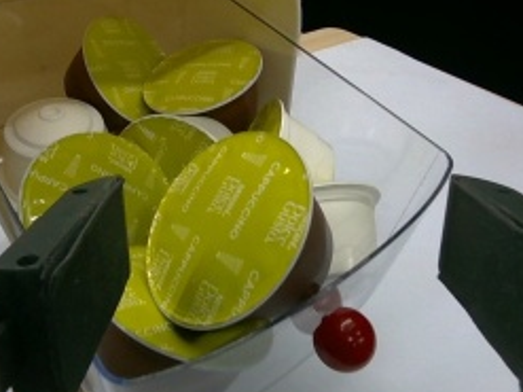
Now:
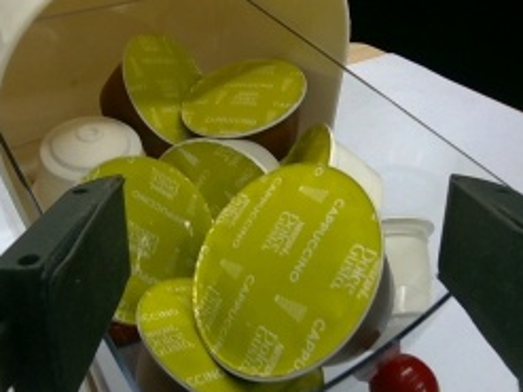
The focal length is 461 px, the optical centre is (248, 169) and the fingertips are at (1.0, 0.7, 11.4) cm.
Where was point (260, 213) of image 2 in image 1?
[206, 180]
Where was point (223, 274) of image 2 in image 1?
[173, 237]
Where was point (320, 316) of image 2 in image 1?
[255, 268]
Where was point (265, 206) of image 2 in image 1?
[211, 173]
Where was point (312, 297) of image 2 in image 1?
[248, 251]
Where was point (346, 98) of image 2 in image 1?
[301, 76]
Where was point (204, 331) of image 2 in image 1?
[155, 290]
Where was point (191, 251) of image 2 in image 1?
[149, 220]
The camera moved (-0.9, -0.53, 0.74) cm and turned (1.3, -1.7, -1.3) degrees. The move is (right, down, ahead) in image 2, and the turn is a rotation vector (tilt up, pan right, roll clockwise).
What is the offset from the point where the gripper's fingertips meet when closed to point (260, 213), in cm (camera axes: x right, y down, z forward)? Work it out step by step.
Match in image 1: (206, 180)
Lens distortion: small
Corrected for the turn = (206, 180) rotated by (-1.3, 1.7, 1.3) degrees = (219, 190)
Disparity in x = 219 - 260 = -41 px
Pixels from centre = 219 - 248 = -29 px
Depth = (focal length * move right - pixels from centre * move ahead) / disparity = (461 * (-0.9) - (-29) * 0.74) / (-41) = (-414.9 - (-21.46)) / (-41) = -393.44 / (-41) = 9.6 cm
Right of the camera = (x - centre x) * depth / focal length = (260 - 248) * 9.6 / 461 = 0.2 cm
Down from the camera = (y - centre y) * depth / focal length = (213 - 169) * 9.6 / 461 = 0.9 cm
Offset = (right, down, depth) - fingertips = (0.2, 0.9, 9.6) - (1.0, 0.7, 11.4) = (-0.8, 0.2, -1.8) cm
Between the fingers? yes
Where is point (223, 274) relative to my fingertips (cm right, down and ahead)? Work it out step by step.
Match in image 1: (173, 237)
Lens distortion: small
Corrected for the turn = (173, 237) rotated by (-1.3, 1.7, 1.3) degrees = (185, 246)
Disparity in x = 185 - 223 = -38 px
Pixels from centre = 185 - 248 = -63 px
Depth = (focal length * move right - pixels from centre * move ahead) / disparity = (461 * (-0.9) - (-63) * 0.74) / (-38) = (-414.9 - (-46.62)) / (-38) = -368.28 / (-38) = 9.7 cm
Right of the camera = (x - centre x) * depth / focal length = (223 - 248) * 9.7 / 461 = -0.5 cm
Down from the camera = (y - centre y) * depth / focal length = (274 - 169) * 9.7 / 461 = 2.2 cm
Offset = (right, down, depth) - fingertips = (-0.5, 2.2, 9.7) - (1.0, 0.7, 11.4) = (-1.5, 1.5, -1.7) cm
Between the fingers? yes
